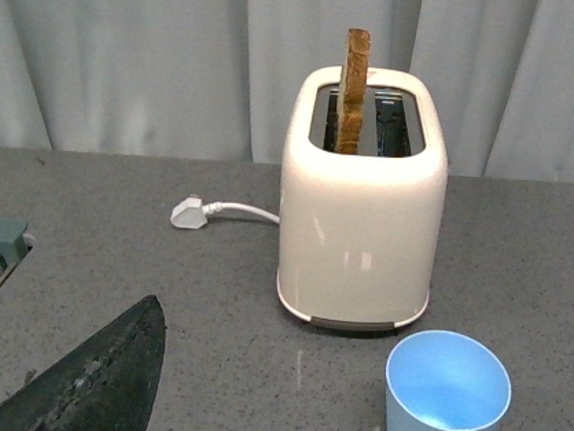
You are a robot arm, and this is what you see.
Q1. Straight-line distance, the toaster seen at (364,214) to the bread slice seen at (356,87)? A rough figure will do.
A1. Estimated: 93 mm.

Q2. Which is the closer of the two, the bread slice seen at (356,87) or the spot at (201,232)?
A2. It looks like the bread slice seen at (356,87) is nearer.

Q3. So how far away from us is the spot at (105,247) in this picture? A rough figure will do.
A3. The depth is 590 mm.

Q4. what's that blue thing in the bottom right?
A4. it looks like a light blue cup.

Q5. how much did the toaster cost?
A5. i can't tell the toaster's price from a photo.

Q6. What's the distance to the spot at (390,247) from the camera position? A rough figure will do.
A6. It's about 421 mm away.

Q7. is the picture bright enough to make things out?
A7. yes, the scene is evenly lit and easy to see.

